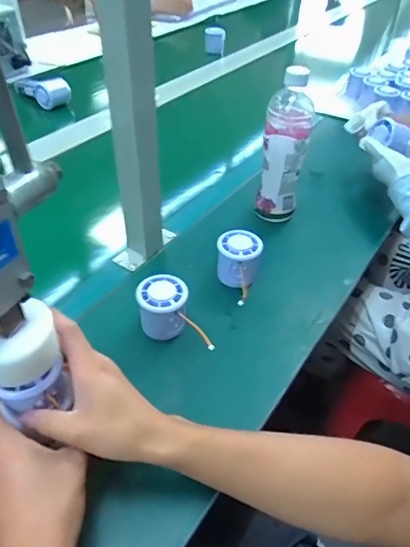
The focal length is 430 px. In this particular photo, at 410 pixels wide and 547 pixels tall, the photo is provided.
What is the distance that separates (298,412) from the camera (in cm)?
105.6

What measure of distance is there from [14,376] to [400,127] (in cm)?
67.1

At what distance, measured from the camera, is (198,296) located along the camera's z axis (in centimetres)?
55.7

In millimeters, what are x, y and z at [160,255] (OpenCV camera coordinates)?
(-63, -25, 614)

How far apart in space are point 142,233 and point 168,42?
1.301 meters

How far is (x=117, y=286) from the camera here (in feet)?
1.903

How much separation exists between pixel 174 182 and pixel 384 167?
114.6cm

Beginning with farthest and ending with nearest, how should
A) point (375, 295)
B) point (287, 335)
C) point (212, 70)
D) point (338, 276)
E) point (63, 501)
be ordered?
1. point (212, 70)
2. point (375, 295)
3. point (338, 276)
4. point (287, 335)
5. point (63, 501)

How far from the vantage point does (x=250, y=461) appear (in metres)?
0.346

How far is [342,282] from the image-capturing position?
585 mm

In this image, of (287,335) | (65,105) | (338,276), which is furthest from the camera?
(65,105)

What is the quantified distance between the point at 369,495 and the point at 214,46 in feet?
4.238

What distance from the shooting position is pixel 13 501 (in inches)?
11.80

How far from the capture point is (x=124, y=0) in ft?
1.304

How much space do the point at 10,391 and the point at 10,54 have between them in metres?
1.002

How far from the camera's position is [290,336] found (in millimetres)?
532

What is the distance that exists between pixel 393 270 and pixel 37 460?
73.8cm

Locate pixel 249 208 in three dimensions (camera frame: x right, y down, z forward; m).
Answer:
(0.069, -0.102, 0.674)

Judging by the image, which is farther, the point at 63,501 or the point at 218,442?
the point at 218,442

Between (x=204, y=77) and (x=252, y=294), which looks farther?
(x=204, y=77)

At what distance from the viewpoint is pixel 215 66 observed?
1431 millimetres

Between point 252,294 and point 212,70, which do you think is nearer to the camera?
point 252,294

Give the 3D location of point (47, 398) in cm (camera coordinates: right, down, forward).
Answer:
(-12.9, 10.2, 35.4)
